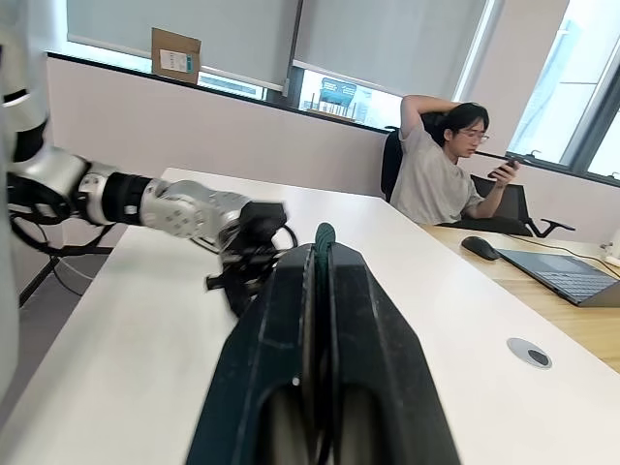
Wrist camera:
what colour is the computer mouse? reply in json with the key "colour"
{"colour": "black"}
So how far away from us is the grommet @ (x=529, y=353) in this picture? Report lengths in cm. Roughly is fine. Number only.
43
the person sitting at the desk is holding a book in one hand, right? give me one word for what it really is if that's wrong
phone
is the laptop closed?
no, it's open with its keyboard showing.
